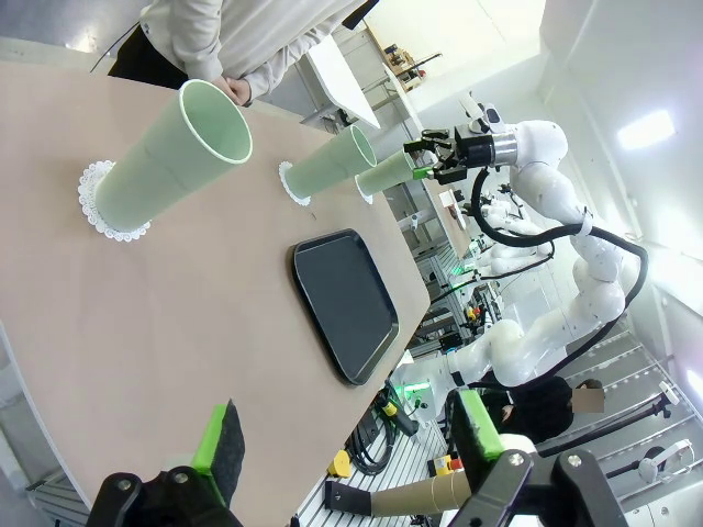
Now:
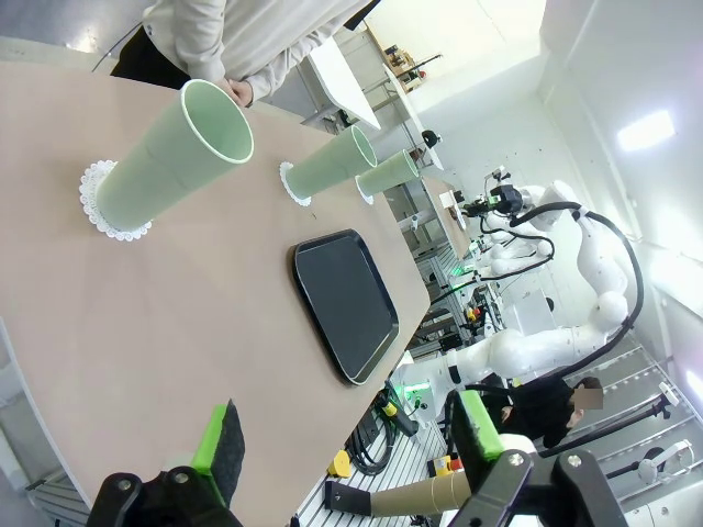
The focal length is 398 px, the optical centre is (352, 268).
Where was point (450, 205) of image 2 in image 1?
[450, 204]
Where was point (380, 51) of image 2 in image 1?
[380, 50]
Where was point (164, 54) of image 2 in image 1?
[161, 53]
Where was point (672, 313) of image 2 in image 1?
[673, 312]
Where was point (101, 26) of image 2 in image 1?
[101, 26]
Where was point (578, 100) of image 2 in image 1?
[578, 99]
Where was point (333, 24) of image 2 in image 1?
[331, 22]
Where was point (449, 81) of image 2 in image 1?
[449, 81]
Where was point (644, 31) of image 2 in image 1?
[643, 30]
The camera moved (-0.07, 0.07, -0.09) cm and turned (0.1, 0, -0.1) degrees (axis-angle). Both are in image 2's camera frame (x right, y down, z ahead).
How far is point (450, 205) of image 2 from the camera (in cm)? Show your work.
Same point in image 1: (450, 204)
Lens distortion: small
Corrected for the turn = (450, 204) rotated by (-0.1, 0, 0.1) degrees = (450, 205)
Shift in x = 450 - 450 = 0 px, too small to triangulate
Estimated depth ≈ 278.5 cm
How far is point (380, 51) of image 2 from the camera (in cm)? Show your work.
Same point in image 1: (380, 50)
Lens distortion: too large to triangulate
Estimated depth ≈ 412.6 cm
